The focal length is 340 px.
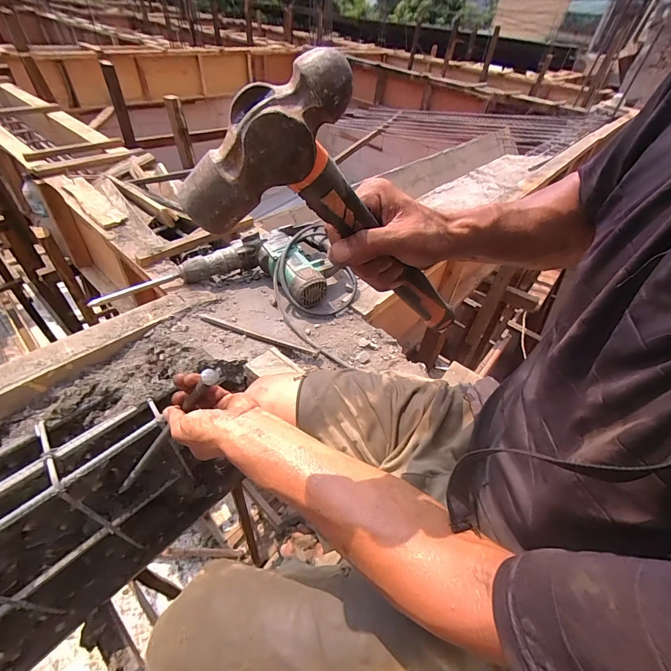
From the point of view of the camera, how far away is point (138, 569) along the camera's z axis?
719 millimetres

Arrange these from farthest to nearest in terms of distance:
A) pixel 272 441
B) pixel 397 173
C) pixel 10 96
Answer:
1. pixel 10 96
2. pixel 397 173
3. pixel 272 441

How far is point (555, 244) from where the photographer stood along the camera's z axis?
1.199ft

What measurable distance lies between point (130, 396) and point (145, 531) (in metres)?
0.30

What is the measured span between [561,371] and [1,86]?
2.68m

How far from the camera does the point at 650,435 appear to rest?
0.17m

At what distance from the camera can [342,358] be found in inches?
27.01

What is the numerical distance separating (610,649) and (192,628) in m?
0.36

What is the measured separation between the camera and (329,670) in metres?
0.30

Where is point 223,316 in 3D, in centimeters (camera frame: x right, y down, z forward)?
(-23.9, -4.0, 73.1)

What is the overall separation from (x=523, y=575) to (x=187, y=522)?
80.0cm

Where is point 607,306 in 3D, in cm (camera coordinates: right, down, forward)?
(17.7, -1.9, 22.4)

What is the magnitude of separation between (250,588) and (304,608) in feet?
0.22

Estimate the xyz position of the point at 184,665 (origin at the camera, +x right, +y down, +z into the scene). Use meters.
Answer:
(-0.144, 0.316, 0.330)

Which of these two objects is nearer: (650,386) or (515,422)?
(650,386)

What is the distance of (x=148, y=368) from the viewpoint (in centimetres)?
64.0

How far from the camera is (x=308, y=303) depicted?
0.76 metres

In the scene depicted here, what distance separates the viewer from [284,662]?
0.31 m

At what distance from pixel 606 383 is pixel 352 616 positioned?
0.962 ft

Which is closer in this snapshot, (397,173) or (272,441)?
(272,441)

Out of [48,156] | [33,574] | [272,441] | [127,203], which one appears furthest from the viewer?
[48,156]

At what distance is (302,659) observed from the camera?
11.98 inches

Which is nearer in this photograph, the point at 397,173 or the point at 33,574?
the point at 33,574
